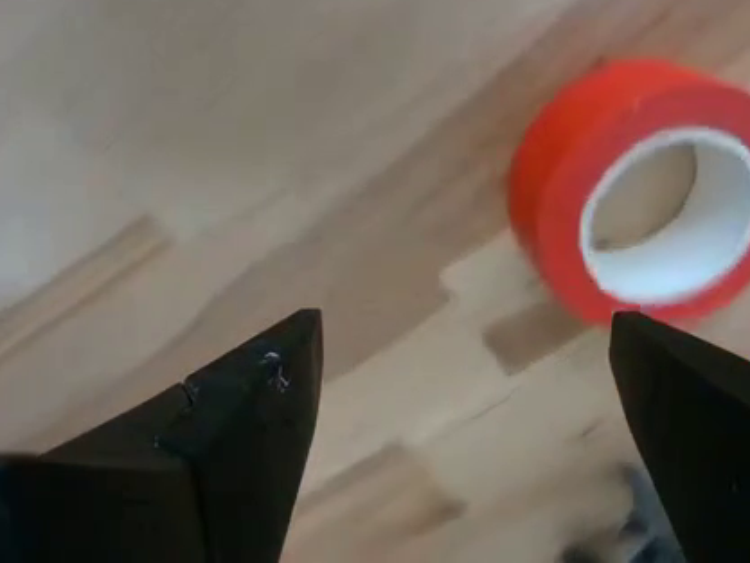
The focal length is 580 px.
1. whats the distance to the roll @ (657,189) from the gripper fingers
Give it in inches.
3.5 inches
